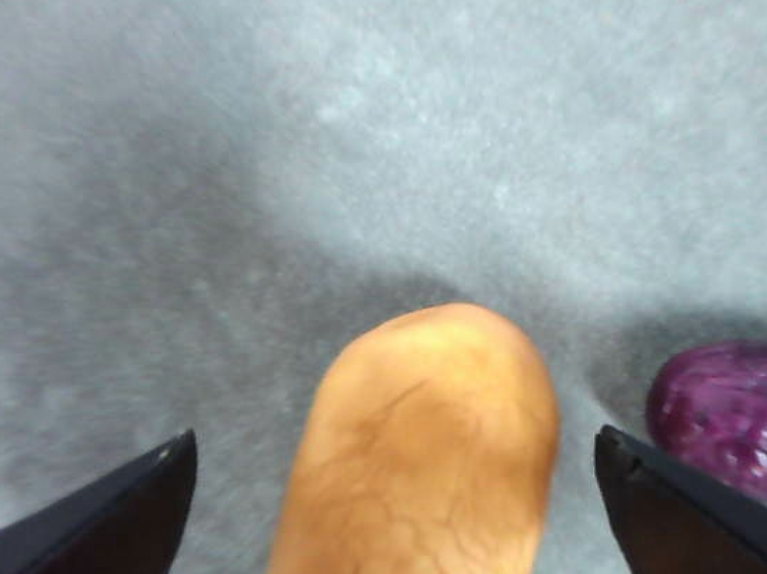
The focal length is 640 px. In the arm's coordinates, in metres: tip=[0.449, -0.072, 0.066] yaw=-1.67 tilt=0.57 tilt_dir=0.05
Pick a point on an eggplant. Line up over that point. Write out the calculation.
Eggplant: at (749, 420)
Spot straight below the gripper: (396, 449)
Gap right in the image ≈ 0.078 m
Gap up in the image ≈ 0.006 m
Image right, in the arm's axes = (cos(yaw), sin(yaw)) = (cos(-1.67), sin(-1.67)) = (-0.099, -0.995)
Image up, in the arm's axes = (-sin(yaw), cos(yaw)) = (0.995, -0.099)
Move = gap right · image right + gap up · image up = 0.078 · (-0.099, -0.995) + 0.006 · (0.995, -0.099) = (-0.002, -0.078) m
Goal = tip + move = (0.449, -0.072) + (-0.002, -0.078) = (0.447, -0.150) m
Distance to move = √((-0.002)² + (-0.078)²) = 0.078 m
Lined up to begin with (within 0.02 m)? 0.078 ≥ 0.02, so no
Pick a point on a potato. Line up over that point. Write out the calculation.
Potato: at (415, 489)
Spot straight below the gripper: (396, 449)
Gap right in the image ≈ 0.004 m
Gap up in the image ≈ -0.008 m
Image right, in the arm's axes = (cos(yaw), sin(yaw)) = (cos(-1.67), sin(-1.67)) = (-0.099, -0.995)
Image up, in the arm's axes = (-sin(yaw), cos(yaw)) = (0.995, -0.099)
Move = gap right · image right + gap up · image up = 0.004 · (-0.099, -0.995) + (-0.008) · (0.995, -0.099) = (-0.008, -0.003) m
Goal = tip + move = (0.449, -0.072) + (-0.008, -0.003) = (0.441, -0.075) m
Distance to move = √((-0.008)² + (-0.003)²) = 0.009 m
Lined up to begin with (within 0.02 m)? 0.009 < 0.02, so yes
